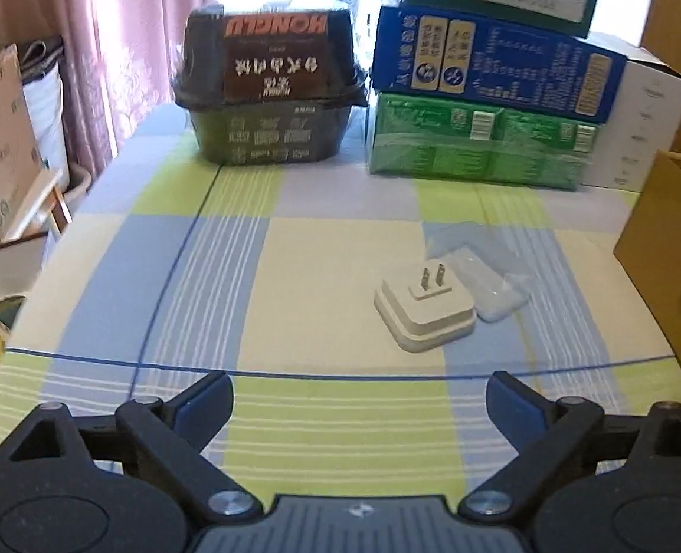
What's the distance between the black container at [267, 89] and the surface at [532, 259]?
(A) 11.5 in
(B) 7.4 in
A
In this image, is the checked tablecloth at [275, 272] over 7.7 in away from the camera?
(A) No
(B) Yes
B
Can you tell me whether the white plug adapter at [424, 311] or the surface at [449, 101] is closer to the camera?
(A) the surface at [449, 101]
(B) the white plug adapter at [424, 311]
B
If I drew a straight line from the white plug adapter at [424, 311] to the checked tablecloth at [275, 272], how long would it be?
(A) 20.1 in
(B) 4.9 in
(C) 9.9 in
B
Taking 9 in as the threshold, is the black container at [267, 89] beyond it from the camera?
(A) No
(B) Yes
B
